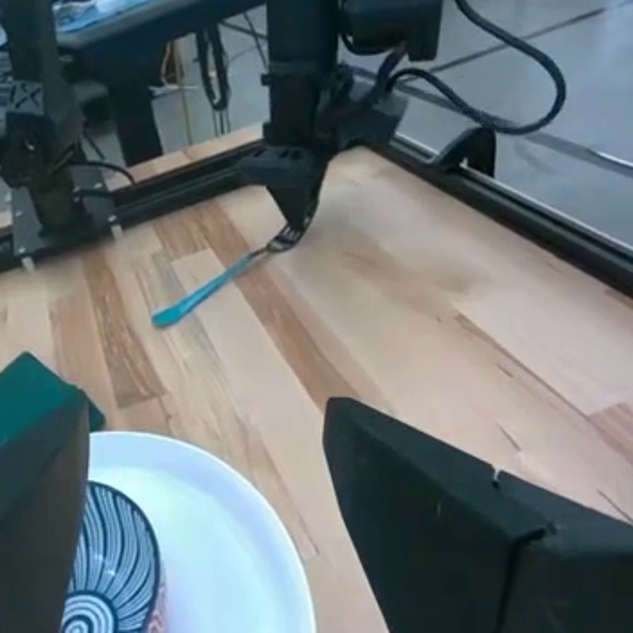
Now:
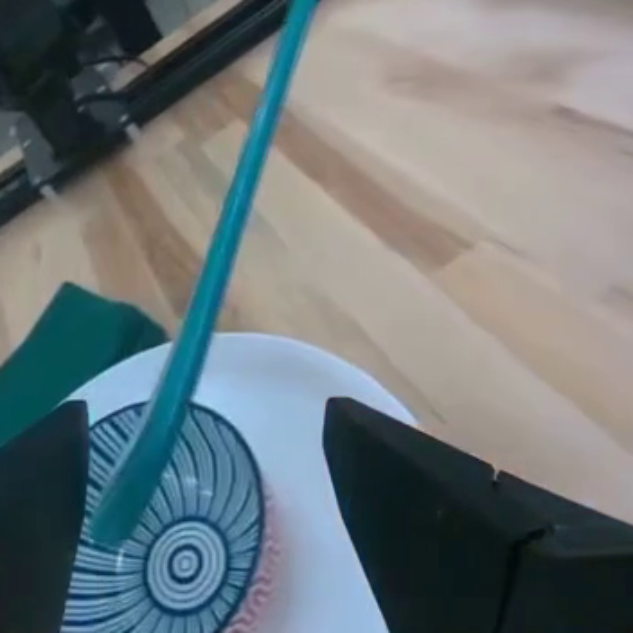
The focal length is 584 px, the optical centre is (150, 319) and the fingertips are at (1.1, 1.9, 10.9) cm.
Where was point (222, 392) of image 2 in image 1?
[142, 486]
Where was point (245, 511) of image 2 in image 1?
[139, 594]
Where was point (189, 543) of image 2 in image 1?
[84, 615]
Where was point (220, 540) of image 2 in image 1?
[111, 616]
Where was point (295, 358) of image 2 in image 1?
[212, 472]
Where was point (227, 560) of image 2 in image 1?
out of view
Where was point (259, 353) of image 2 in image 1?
[183, 459]
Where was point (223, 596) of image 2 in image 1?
out of view
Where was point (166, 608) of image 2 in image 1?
out of view
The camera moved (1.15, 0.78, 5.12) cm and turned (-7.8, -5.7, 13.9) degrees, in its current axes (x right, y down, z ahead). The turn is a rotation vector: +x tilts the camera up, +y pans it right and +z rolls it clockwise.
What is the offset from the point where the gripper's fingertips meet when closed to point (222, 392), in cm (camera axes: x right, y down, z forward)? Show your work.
Match in image 1: (142, 486)
Lens distortion: small
With the camera's turn undone = (142, 486) rotated by (7.8, 5.7, -13.9) degrees = (229, 394)
Shift in x = 229 - 222 = 7 px, too small to triangulate
Depth ≈ 33.2 cm
Right of the camera = (x - centre x) * depth / focal length = (222 - 150) * 33.2 / 584 = 4.1 cm
Down from the camera = (y - centre y) * depth / focal length = (392 - 319) * 33.2 / 584 = 4.2 cm
Offset = (right, down, depth) - fingertips = (4.1, 4.2, 33.2) - (1.1, 1.9, 10.9) = (3.0, 2.3, 22.3) cm
Would the fingertips close on that exact spot? no
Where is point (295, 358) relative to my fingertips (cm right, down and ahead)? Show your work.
Match in image 1: (212, 472)
Lens distortion: small
With the camera's turn undone = (212, 472) rotated by (7.8, 5.7, -13.9) degrees = (294, 366)
Shift in y = 366 - 358 = 8 px, too small to triangulate
Depth ≈ 30.2 cm
Right of the camera = (x - centre x) * depth / focal length = (295 - 150) * 30.2 / 584 = 7.5 cm
Down from the camera = (y - centre y) * depth / focal length = (358 - 319) * 30.2 / 584 = 2.0 cm
Offset = (right, down, depth) - fingertips = (7.5, 2.0, 30.2) - (1.1, 1.9, 10.9) = (6.4, 0.1, 19.3) cm
Would the fingertips close on that exact spot? no
